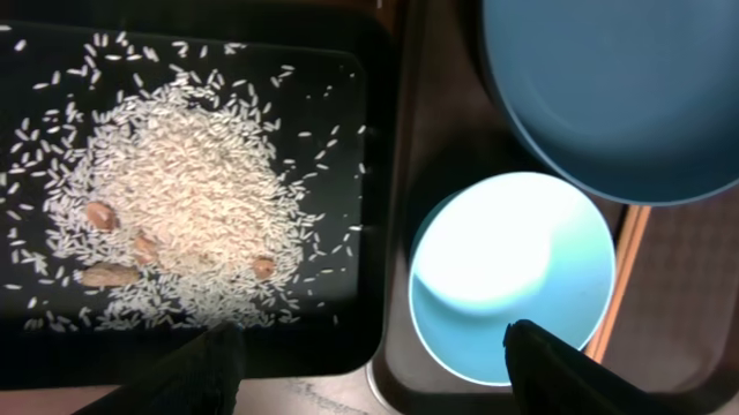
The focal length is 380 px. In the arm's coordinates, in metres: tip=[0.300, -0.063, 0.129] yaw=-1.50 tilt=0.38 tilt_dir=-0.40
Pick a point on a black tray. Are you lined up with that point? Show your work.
Black tray: pixel (372, 231)
Going straight down, the gripper lands at: (330, 237)
Error right in the image ≈ 0.024 m
Error up in the image ≈ 0.004 m
Image right, in the arm's axes = (cos(yaw), sin(yaw)) = (cos(-1.50), sin(-1.50)) = (0.071, -0.997)
Image up, in the arm's axes = (-sin(yaw), cos(yaw)) = (0.997, 0.071)
Move = error right × image right + error up × image up = 0.024 × (0.071, -0.997) + 0.004 × (0.997, 0.071) = (0.006, -0.024) m
Goal = tip + move = (0.300, -0.063) + (0.006, -0.024) = (0.306, -0.087) m
Length of the move = √(0.006² + (-0.024)²) = 0.025 m
Lined up (within 0.02 m)? 0.025 ≥ 0.02, so no
